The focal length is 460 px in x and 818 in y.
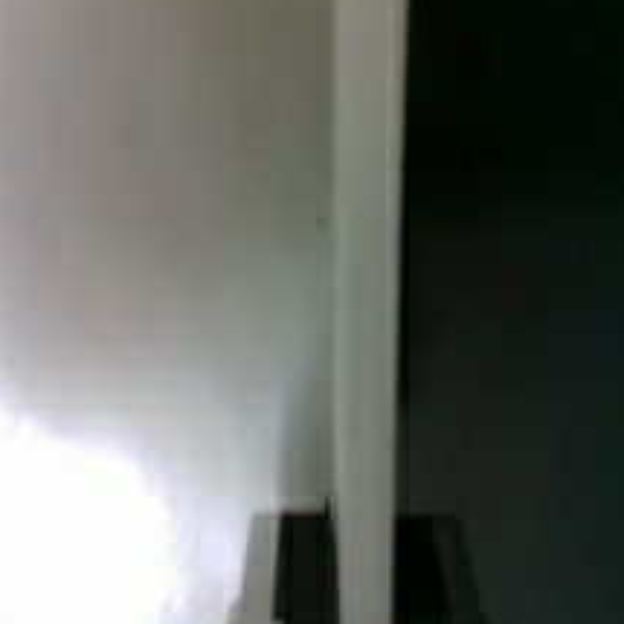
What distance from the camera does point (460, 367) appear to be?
0.119 meters

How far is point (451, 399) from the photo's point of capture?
12.1 centimetres

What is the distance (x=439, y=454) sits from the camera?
0.124m

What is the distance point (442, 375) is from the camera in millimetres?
120

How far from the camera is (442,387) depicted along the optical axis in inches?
4.73

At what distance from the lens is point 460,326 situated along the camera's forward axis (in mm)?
117
